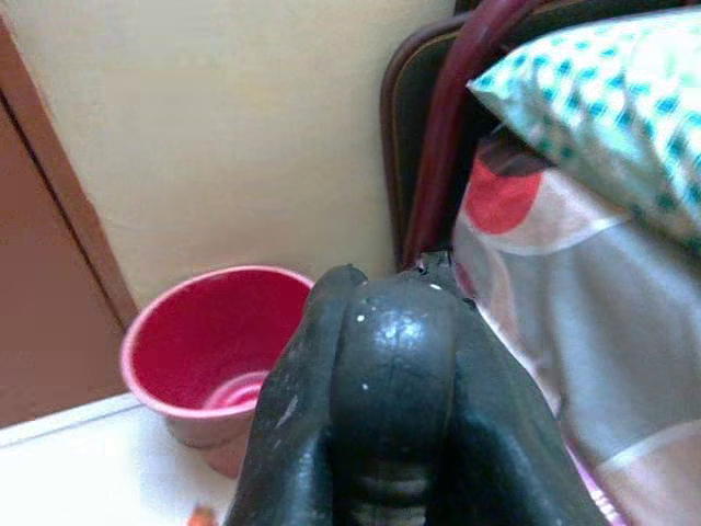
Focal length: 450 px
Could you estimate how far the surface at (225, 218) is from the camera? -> 68.1 cm
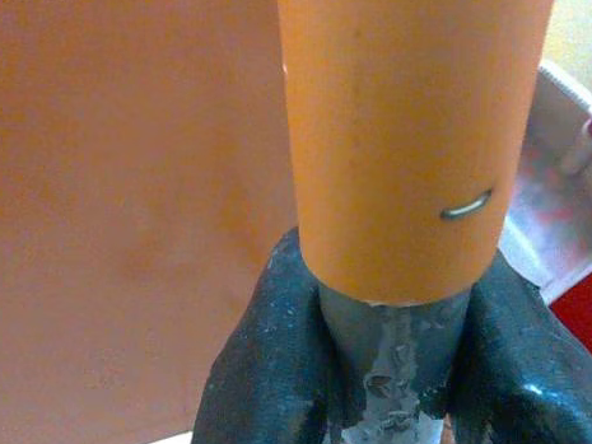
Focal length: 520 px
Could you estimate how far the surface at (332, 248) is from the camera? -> 6.0 cm
